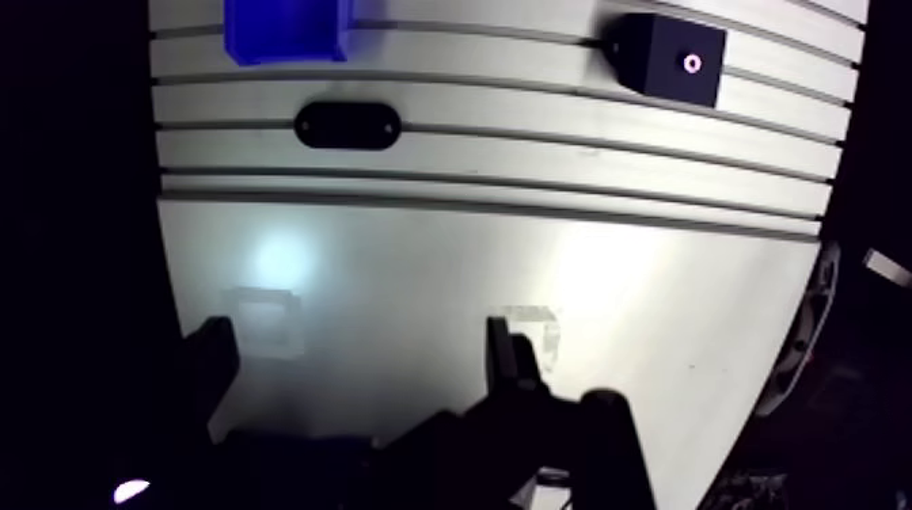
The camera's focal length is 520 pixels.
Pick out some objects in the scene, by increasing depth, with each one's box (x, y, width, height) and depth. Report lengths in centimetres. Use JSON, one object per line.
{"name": "black box", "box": [601, 14, 125, 93], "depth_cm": 39.0}
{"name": "black oval plate", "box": [294, 102, 108, 49], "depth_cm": 47.3}

